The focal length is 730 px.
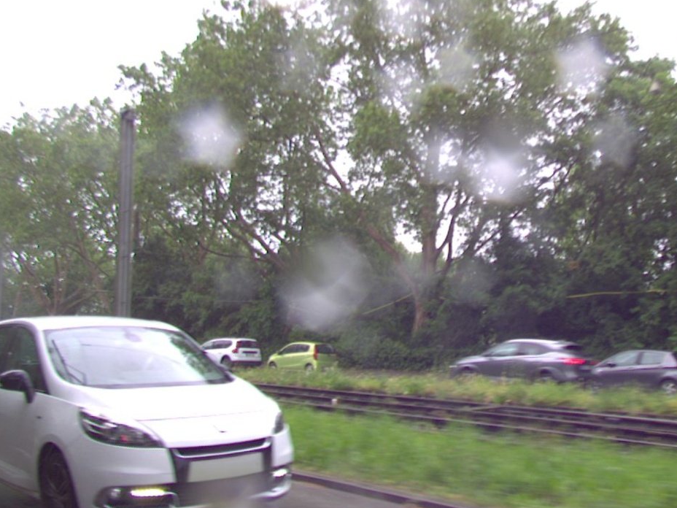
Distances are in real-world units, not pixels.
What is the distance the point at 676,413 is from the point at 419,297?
24.0m

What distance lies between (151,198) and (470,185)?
81.9 feet

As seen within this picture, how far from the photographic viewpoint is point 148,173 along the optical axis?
3833 centimetres

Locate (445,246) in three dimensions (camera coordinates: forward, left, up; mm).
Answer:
(37093, -5533, 393)

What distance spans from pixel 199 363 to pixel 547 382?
38.5 feet

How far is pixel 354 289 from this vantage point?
132 feet

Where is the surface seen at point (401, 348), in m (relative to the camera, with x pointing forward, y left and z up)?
(36.53, -3.22, -4.65)

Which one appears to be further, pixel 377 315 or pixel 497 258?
pixel 377 315

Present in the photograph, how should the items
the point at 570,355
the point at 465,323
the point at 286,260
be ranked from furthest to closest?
the point at 286,260, the point at 465,323, the point at 570,355

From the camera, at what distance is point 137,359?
7.79 m

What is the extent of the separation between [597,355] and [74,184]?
149 ft

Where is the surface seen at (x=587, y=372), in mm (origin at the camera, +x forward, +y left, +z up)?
(18036, -6461, -2974)

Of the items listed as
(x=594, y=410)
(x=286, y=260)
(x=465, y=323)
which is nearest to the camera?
(x=594, y=410)

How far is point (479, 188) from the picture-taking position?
27.8 m

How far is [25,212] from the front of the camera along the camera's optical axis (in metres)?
56.8

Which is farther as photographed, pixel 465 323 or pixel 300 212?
pixel 300 212

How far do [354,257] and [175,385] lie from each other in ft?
112

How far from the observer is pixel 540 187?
115 ft

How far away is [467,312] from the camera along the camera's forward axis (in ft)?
122

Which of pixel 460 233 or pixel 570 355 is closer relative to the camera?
pixel 570 355

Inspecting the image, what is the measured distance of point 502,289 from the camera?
3064 cm

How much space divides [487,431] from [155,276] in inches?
1746

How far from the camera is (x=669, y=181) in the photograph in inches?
1077
